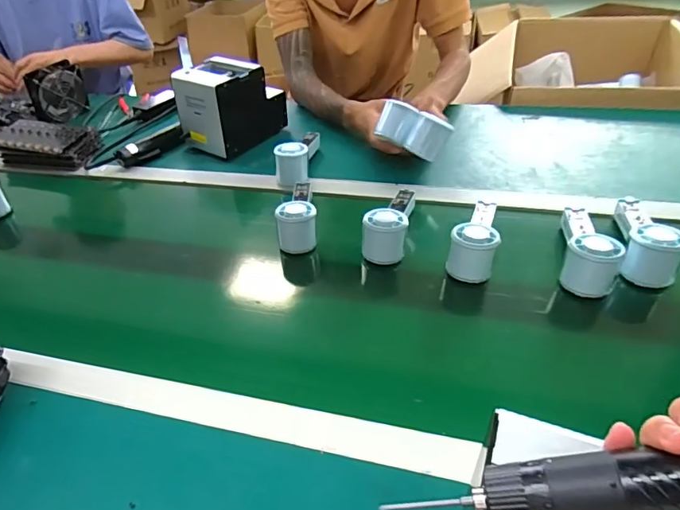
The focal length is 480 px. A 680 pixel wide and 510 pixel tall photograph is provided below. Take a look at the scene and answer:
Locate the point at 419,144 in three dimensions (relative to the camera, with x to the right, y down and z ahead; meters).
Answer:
(0.118, -0.170, 0.750)

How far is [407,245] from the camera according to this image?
86.3 centimetres

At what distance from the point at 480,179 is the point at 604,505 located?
64.3cm

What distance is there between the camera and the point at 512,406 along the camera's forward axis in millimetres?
494

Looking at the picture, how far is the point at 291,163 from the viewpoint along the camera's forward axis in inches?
31.61

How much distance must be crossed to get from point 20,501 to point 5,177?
0.806m

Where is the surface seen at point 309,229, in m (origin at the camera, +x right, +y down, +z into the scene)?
(-0.046, -0.036, 0.678)

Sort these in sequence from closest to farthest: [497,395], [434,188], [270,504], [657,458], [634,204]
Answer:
[657,458] < [270,504] < [497,395] < [634,204] < [434,188]

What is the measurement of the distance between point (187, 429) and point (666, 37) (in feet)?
4.946

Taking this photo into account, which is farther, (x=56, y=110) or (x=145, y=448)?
(x=56, y=110)

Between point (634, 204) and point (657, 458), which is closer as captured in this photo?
point (657, 458)

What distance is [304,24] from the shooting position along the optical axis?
3.408ft

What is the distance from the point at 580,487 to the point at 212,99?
0.786 m

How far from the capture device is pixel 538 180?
0.814m

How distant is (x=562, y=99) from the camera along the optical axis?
3.379ft

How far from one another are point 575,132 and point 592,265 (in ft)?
1.468

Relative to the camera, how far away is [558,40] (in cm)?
155.1

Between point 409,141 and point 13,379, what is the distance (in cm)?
62.1

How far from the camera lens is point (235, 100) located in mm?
856

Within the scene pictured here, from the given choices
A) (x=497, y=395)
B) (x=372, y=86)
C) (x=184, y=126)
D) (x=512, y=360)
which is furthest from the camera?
(x=372, y=86)

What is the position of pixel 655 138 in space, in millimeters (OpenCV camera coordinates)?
(556, -209, 916)

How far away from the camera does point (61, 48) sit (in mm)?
1206
